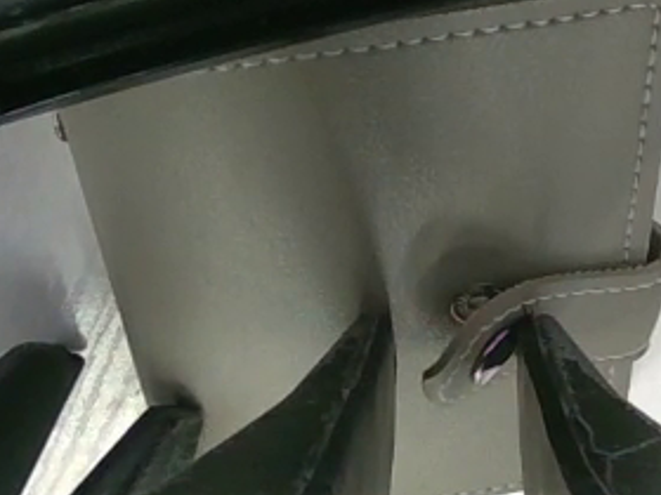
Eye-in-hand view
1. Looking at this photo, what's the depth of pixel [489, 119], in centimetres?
13.4 centimetres.
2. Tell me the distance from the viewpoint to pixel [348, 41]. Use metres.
0.124 metres.
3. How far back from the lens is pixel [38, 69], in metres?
0.094 metres.
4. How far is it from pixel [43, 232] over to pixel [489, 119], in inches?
2.6 inches.
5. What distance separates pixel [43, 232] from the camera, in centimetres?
15.4 centimetres.
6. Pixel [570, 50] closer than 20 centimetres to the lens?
Yes.
